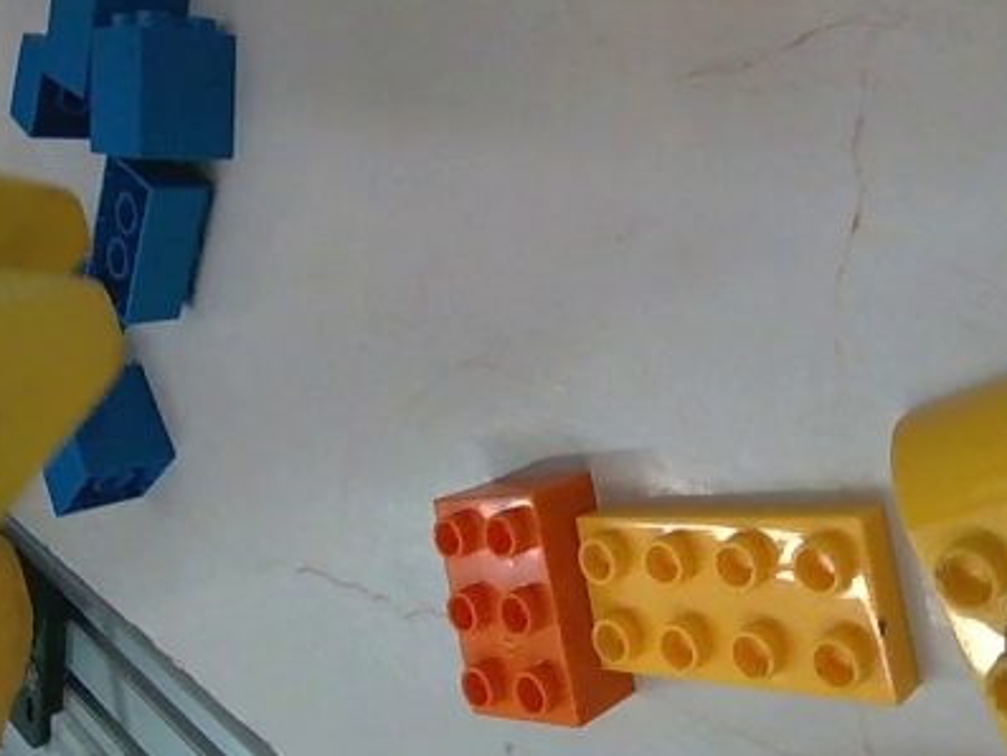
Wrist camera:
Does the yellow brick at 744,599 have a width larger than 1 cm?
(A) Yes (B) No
A

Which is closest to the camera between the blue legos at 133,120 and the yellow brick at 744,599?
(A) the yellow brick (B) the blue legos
A

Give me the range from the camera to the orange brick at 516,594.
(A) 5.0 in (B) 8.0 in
B

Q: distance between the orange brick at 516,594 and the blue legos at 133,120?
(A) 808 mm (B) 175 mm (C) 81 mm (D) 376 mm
B

